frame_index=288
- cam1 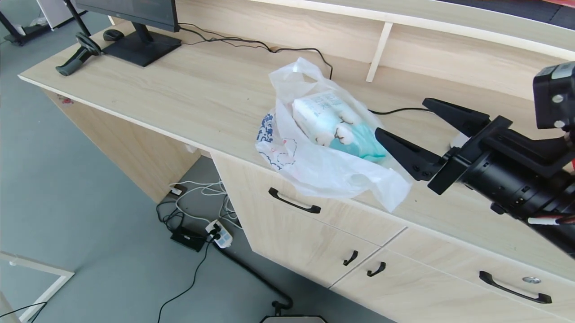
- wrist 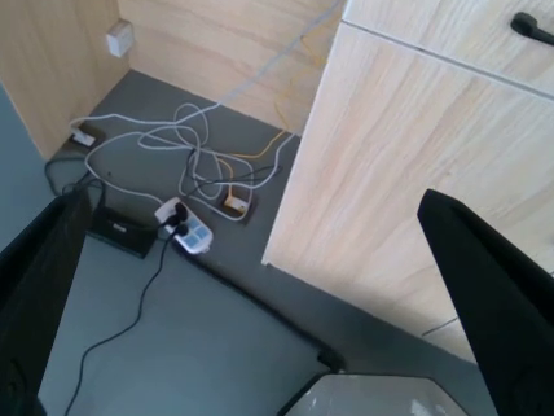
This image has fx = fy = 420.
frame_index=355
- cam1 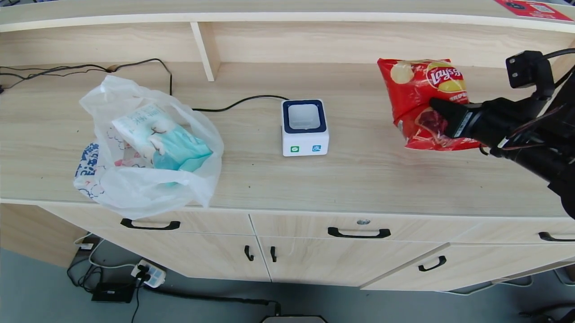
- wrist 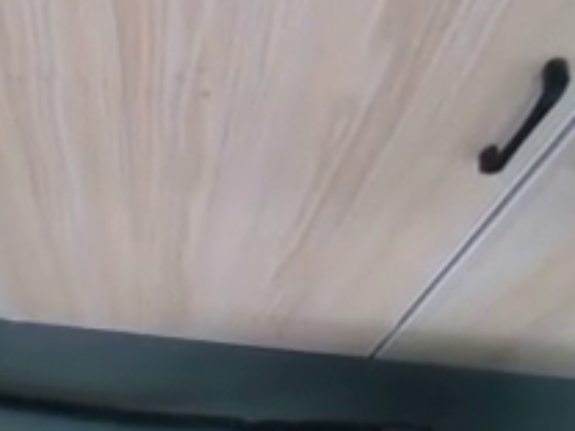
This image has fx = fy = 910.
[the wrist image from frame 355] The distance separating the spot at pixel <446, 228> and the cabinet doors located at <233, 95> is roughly 24.9 cm.
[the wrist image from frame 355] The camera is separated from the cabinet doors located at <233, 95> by 57.9 cm.
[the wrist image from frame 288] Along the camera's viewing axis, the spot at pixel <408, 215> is 76.1 cm out.
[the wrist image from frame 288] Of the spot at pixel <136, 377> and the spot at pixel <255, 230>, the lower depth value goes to the spot at pixel <136, 377>.
